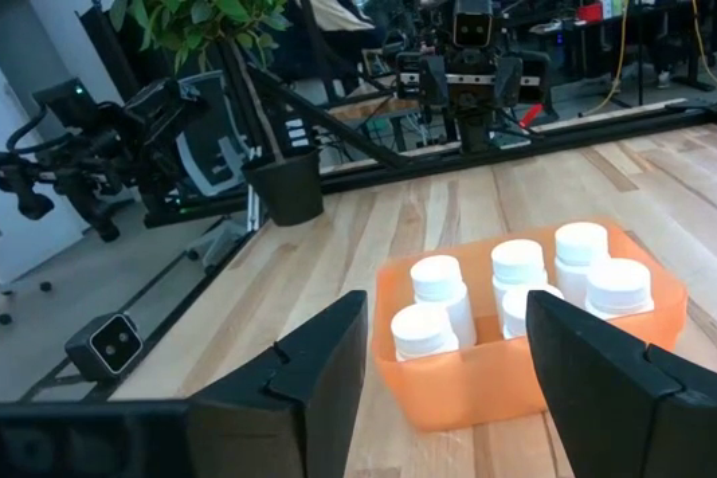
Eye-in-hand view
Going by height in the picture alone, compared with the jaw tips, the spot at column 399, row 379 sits lower.
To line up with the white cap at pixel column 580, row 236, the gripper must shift right.
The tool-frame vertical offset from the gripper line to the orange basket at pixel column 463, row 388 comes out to 11.5 cm down.
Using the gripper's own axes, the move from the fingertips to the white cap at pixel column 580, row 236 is 9.3 cm right, 3.9 cm down and 16.4 cm forward.
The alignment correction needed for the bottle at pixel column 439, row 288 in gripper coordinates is 0.3 cm right and 6.6 cm down.
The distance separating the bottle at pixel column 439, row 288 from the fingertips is 16.1 cm.
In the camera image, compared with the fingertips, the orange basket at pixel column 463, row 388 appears lower.
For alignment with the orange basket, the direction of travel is right.
